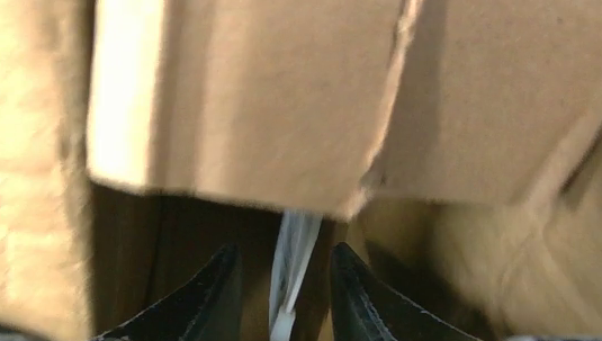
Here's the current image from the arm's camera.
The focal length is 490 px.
1. Give me the direct distance from the surface at (15, 299) to the surface at (266, 35). Give it in millimeters. No need to be exact. Write numbers in words.
Seventy millimetres
2. What's the range from the camera to the surface at (7, 224), in millimeters? No need to be exact. Write numbers in words.
Seventy-seven millimetres
3. which one is more distant the surface at (15, 299) or the surface at (266, 35)
The surface at (15, 299)
4. What is the distance between the camera and the surface at (56, 248), in millimeters? No need to be exact. Write numbers in words.
Eighty-one millimetres
5. distance camera the surface at (86, 319)
Give it in millimeters. No need to be exact. Write numbers in words.
Ninety-three millimetres
